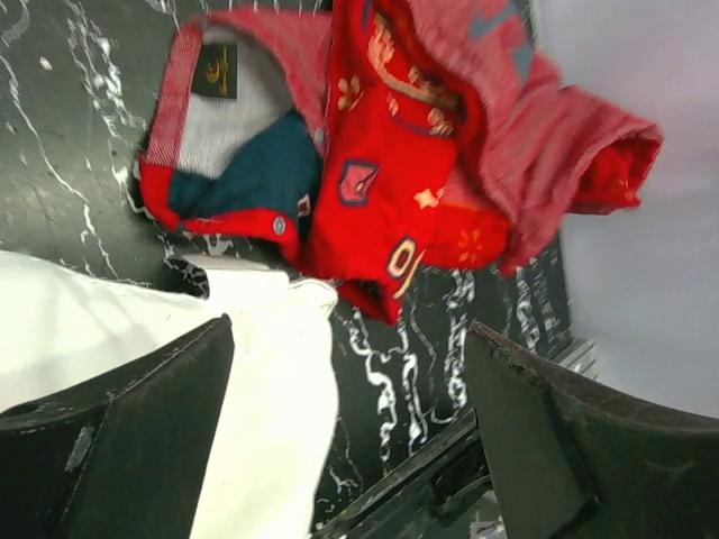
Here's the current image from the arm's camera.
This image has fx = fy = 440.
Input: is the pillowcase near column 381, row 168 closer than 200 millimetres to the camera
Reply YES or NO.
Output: NO.
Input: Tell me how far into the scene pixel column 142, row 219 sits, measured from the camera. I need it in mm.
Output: 297
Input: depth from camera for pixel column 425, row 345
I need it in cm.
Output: 47.5
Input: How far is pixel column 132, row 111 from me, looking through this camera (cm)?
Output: 28.9
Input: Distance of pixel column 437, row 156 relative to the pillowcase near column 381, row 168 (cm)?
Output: 8.6
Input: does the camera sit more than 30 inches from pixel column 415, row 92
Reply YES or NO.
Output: NO.
